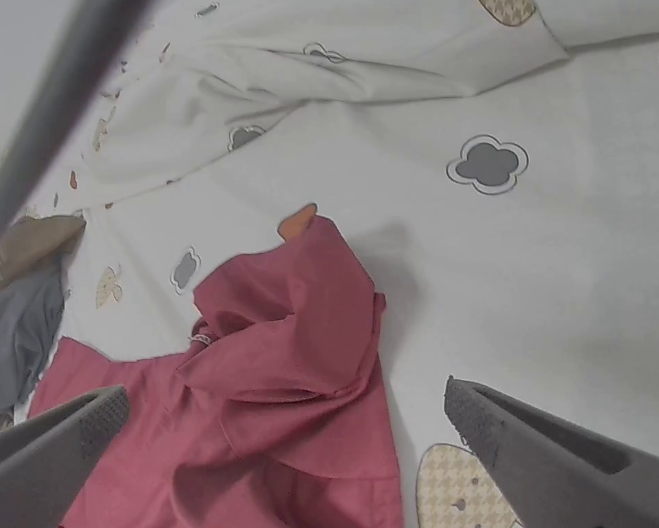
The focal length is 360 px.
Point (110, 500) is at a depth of 26.3 centimeters.
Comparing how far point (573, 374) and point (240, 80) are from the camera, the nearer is point (573, 374).
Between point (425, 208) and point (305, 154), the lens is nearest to point (425, 208).
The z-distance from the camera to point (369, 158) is 25.2 centimeters.
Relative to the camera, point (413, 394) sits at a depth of 18.5 centimeters.
